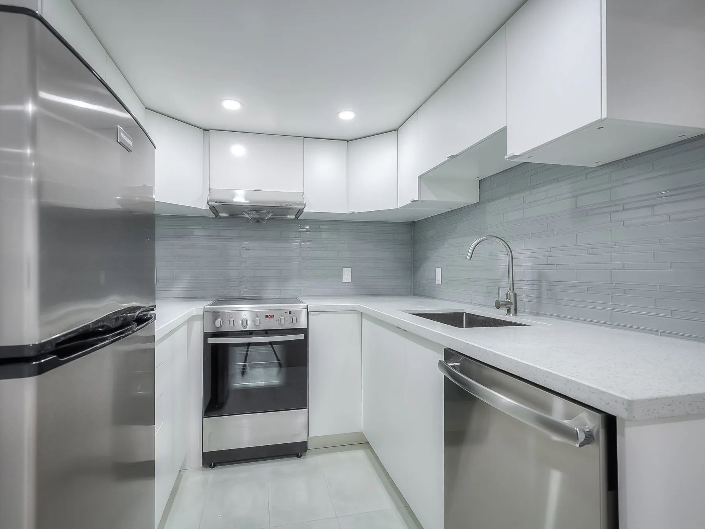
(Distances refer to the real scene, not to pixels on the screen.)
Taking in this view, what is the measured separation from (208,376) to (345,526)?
1.14m

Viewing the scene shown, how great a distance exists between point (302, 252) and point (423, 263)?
104 centimetres

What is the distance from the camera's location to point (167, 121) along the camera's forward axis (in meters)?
2.17

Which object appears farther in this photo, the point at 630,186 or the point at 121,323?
the point at 630,186

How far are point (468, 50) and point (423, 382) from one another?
1509mm

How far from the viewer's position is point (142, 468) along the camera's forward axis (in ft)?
3.56

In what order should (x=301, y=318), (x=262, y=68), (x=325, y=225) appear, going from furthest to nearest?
(x=325, y=225), (x=301, y=318), (x=262, y=68)

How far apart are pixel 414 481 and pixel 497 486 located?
0.67 metres

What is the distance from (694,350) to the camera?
103 cm

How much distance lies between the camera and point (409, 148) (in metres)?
2.25

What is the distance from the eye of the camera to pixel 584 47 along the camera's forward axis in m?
1.04

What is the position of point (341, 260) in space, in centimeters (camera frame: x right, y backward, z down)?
(-10, -299, -4)

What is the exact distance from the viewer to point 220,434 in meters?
2.12

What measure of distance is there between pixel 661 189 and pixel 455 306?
1224 millimetres

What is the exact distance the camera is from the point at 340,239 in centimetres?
299

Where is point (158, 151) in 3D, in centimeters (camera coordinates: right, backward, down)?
(-124, -211, -72)

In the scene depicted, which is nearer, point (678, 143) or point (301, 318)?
point (678, 143)

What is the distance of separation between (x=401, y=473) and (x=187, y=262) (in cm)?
211

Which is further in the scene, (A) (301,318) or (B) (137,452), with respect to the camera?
(A) (301,318)

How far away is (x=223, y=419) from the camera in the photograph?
2.12m

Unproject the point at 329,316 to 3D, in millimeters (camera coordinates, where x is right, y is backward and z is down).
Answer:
(-166, -2376, 367)

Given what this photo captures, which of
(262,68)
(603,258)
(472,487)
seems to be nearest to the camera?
(472,487)

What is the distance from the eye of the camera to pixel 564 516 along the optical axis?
79 centimetres
